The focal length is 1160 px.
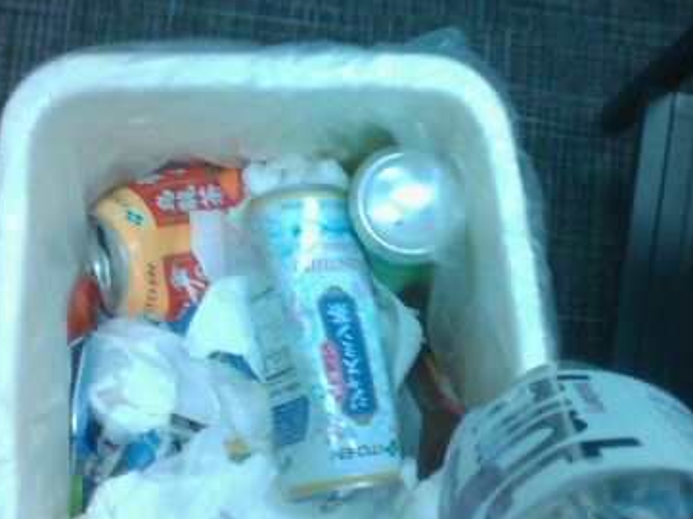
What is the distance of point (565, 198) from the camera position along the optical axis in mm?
948

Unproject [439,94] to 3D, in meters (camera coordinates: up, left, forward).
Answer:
(0.080, -0.045, 0.559)

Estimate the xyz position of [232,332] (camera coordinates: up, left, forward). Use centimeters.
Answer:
(-4.0, 6.2, 64.3)

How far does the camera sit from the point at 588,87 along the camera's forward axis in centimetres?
96.0

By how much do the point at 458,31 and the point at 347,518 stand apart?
49.3cm

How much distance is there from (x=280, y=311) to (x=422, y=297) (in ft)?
0.293

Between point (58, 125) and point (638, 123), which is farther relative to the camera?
point (638, 123)

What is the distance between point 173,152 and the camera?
639 millimetres

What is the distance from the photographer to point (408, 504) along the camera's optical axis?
1.920 ft

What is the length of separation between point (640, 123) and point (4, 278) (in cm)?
51.1

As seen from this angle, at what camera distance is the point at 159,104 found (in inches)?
22.43

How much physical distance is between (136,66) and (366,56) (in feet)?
0.358

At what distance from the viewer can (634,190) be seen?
2.816ft

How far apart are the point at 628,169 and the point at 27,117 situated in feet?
1.779

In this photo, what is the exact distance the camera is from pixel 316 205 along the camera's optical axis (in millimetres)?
623

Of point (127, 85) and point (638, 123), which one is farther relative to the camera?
point (638, 123)

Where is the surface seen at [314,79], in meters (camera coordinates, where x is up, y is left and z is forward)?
(0.087, 0.015, 0.560)

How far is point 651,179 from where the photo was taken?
33.59 inches

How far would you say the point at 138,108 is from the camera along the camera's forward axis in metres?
0.572

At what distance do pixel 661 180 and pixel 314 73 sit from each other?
386 millimetres
